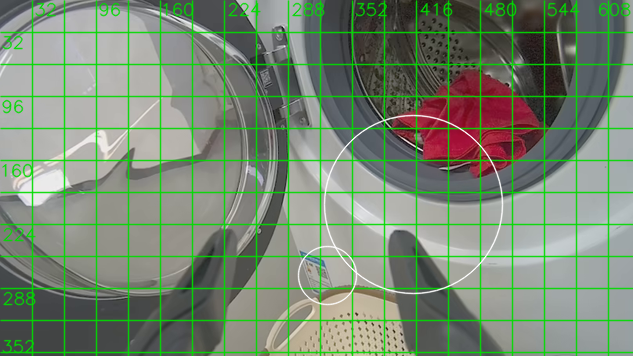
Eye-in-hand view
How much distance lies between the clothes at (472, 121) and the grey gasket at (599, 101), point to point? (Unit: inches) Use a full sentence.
As the crow flies, the clothes at (472, 121) to the grey gasket at (599, 101) is 6.8 inches.
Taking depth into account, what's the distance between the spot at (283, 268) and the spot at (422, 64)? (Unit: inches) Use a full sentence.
The spot at (283, 268) and the spot at (422, 64) sit about 19.6 inches from each other.
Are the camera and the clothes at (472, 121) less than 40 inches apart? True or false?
True.
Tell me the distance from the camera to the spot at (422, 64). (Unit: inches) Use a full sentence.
From the viewpoint of this photo, the spot at (422, 64) is 25.8 inches away.
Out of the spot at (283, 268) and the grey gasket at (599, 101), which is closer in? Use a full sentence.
Of the spot at (283, 268) and the grey gasket at (599, 101), nearest the camera position is the grey gasket at (599, 101).
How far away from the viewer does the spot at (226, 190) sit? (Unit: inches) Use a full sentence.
The spot at (226, 190) lies at roughly 18.1 inches from the camera.
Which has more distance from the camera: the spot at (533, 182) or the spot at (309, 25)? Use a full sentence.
Of the pair the spot at (309, 25) and the spot at (533, 182), the one farther out is the spot at (309, 25).
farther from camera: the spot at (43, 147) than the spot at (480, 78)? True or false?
False.
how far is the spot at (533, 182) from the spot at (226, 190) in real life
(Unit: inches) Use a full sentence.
The Euclidean distance from the spot at (226, 190) to the spot at (533, 182) measures 12.9 inches.
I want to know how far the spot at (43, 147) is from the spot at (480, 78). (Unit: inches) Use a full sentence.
The distance of the spot at (43, 147) from the spot at (480, 78) is about 19.1 inches.
